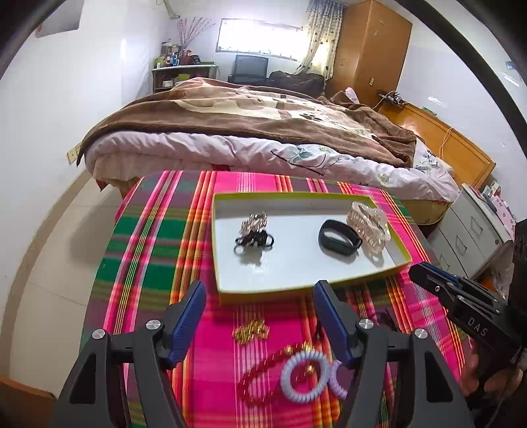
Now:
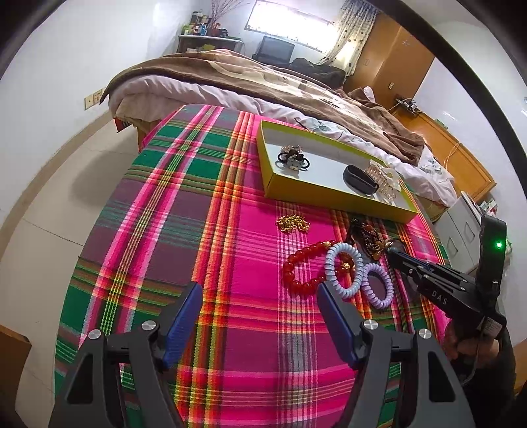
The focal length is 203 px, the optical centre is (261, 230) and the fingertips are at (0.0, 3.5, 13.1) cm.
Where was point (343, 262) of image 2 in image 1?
[307, 366]
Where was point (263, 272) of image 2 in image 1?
[220, 390]
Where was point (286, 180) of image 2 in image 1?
[236, 295]
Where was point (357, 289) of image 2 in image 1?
[323, 388]
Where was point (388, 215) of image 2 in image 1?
[375, 276]
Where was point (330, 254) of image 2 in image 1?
[290, 366]
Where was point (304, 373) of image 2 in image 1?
out of view
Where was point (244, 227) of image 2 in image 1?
[199, 347]
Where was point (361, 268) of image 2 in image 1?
[327, 369]
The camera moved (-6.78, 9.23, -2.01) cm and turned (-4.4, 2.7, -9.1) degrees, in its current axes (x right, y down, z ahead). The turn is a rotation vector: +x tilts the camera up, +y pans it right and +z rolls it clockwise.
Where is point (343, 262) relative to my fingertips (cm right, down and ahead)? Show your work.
In image 1: (307, 366)
Lens distortion: too large to triangulate
Estimated depth ≈ 19.7 cm
Right of the camera ≈ 8.6 cm
Down from the camera ≈ 3.4 cm
Offset = (right, down, depth) - fingertips = (8.6, 3.4, 19.7) - (0.0, 3.5, 13.1) = (8.6, -0.1, 6.6) cm
Between the fingers? no
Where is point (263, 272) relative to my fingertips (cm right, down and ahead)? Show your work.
In image 1: (220, 390)
Lens distortion: too large to triangulate
Estimated depth ≈ 16.9 cm
Right of the camera = (x - centre x) * depth / focal length = (263 - 261) * 16.9 / 203 = 0.2 cm
Down from the camera = (y - centre y) * depth / focal length = (272 - 230) * 16.9 / 203 = 3.5 cm
Offset = (right, down, depth) - fingertips = (0.2, 3.5, 16.9) - (0.0, 3.5, 13.1) = (0.2, 0.0, 3.8) cm
Between the fingers? no
